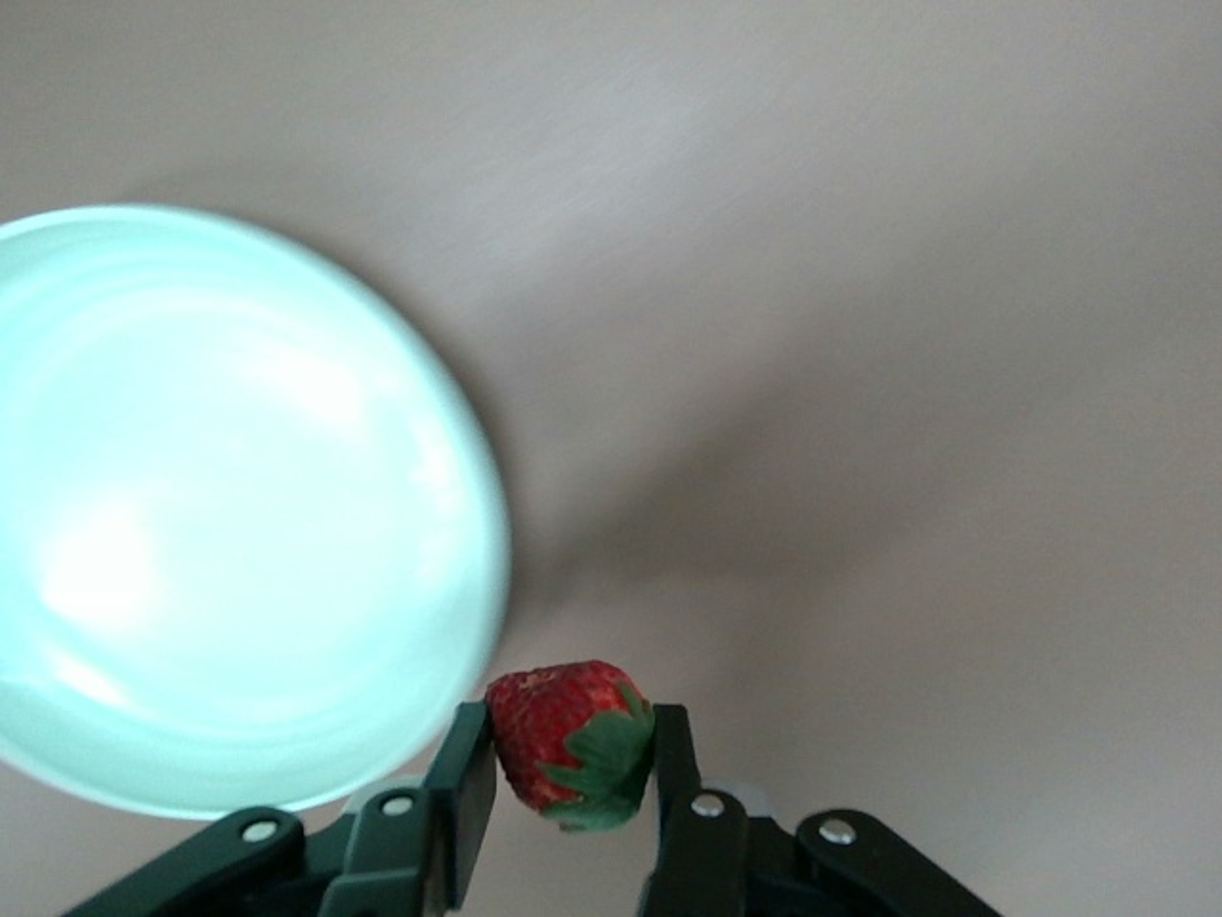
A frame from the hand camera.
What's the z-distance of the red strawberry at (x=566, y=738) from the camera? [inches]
5.5in

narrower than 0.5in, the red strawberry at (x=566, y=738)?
No

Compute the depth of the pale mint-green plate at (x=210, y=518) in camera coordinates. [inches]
9.6in

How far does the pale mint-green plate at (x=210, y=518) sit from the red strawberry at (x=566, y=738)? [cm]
16.7cm

